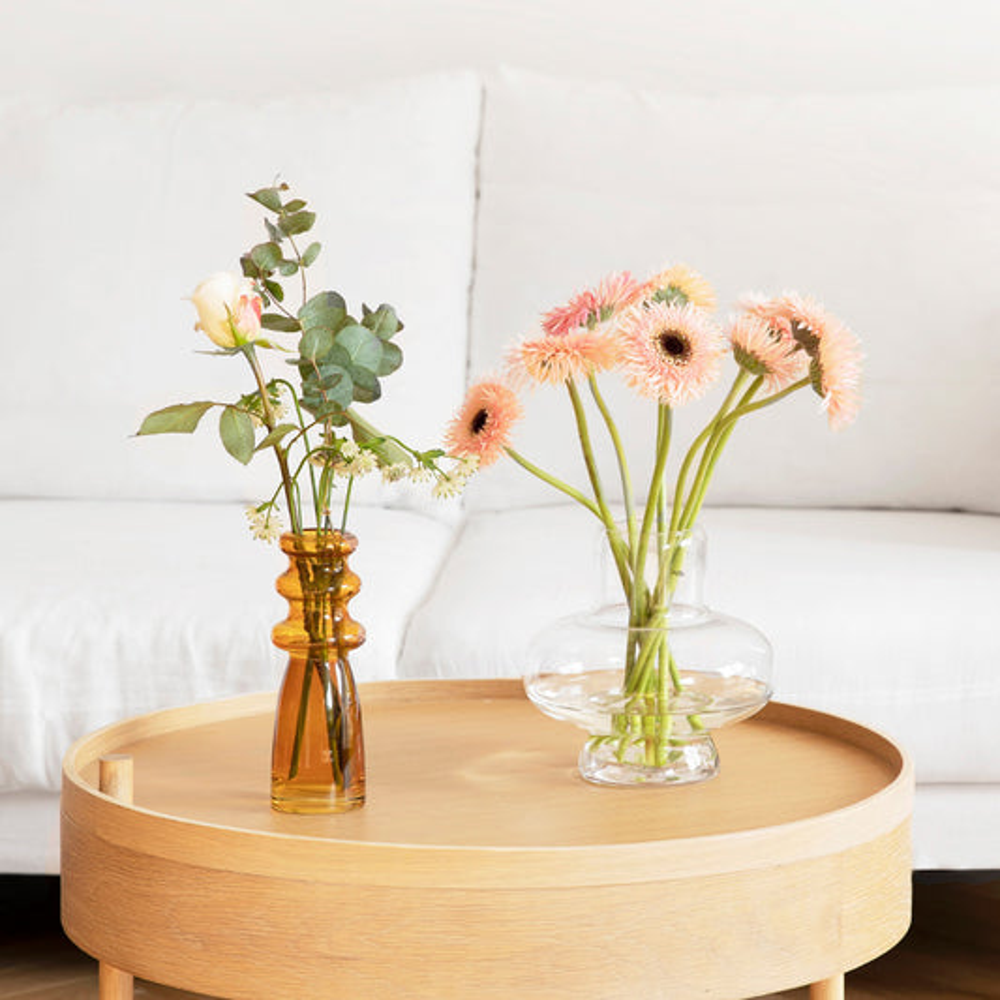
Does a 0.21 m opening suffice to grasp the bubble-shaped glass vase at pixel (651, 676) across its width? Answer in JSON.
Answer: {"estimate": true}
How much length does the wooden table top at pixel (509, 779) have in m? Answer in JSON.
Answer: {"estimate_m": 0.63}
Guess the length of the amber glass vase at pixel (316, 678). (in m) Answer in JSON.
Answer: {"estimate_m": 0.20}
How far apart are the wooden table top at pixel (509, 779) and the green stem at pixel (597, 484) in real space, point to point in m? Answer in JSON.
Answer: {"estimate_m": 0.23}
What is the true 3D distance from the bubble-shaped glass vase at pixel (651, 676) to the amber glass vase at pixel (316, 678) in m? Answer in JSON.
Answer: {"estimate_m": 0.25}
